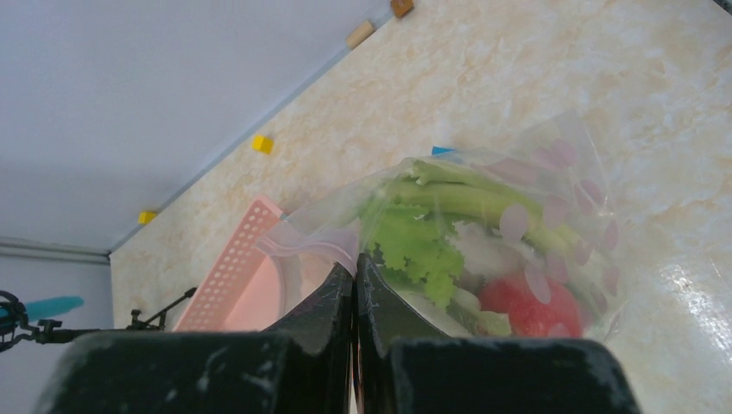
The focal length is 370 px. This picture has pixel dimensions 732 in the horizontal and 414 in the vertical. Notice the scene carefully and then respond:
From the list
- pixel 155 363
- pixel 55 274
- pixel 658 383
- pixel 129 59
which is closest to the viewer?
pixel 155 363

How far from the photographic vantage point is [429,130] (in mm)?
514

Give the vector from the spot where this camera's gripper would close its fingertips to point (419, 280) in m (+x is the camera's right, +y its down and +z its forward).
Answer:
(0.032, 0.017, 0.049)

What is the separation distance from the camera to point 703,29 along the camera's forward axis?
1.235 feet

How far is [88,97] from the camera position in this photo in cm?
56.9

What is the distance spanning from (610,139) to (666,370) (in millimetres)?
230

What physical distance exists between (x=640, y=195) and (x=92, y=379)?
1.492ft

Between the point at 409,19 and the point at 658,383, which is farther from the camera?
the point at 409,19

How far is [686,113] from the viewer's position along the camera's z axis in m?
0.368

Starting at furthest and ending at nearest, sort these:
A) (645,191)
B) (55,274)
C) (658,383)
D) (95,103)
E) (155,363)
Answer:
(55,274) → (95,103) → (645,191) → (658,383) → (155,363)

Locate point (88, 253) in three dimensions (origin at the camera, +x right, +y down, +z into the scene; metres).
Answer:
(-0.665, 0.104, 0.883)

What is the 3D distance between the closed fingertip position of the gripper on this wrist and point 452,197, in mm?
88

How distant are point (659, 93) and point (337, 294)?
44.5cm

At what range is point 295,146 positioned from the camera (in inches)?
25.22

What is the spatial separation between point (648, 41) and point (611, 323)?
11.90 inches

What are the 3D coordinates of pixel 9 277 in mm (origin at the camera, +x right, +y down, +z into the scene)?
(-732, 139, 757)

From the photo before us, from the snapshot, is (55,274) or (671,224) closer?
(671,224)

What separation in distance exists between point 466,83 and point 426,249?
0.368 meters

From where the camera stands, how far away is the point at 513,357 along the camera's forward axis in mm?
32

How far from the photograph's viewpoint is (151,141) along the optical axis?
0.683 meters

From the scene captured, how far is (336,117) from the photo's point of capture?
0.607 m

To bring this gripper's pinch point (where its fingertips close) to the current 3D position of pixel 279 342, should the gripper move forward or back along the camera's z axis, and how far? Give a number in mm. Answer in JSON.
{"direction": "back", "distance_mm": 114}

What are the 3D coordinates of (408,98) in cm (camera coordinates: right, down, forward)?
(6.2, -16.1, 54.2)

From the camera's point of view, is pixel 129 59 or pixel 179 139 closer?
pixel 129 59

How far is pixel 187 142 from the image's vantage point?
2.357 feet

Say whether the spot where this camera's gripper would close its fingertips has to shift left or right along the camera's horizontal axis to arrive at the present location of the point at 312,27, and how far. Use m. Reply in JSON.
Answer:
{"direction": "left", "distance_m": 0.084}

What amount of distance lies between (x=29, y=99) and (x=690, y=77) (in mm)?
839
